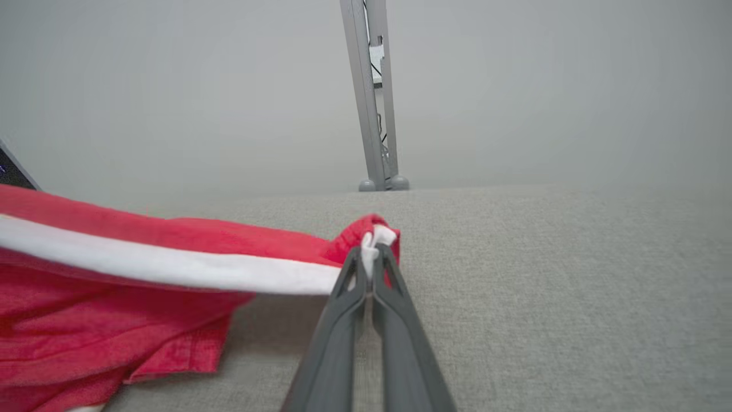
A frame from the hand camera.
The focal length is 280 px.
How far is the point at column 462, row 110 located from the point at column 410, row 44 in metres? Just the number.
0.144
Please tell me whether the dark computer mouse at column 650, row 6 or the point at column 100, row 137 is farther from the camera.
not in frame
Point to an upright metal post.
column 372, row 96
Of the point at column 620, row 254 and the point at column 213, row 90, which sits deeper in the scene?
point at column 213, row 90
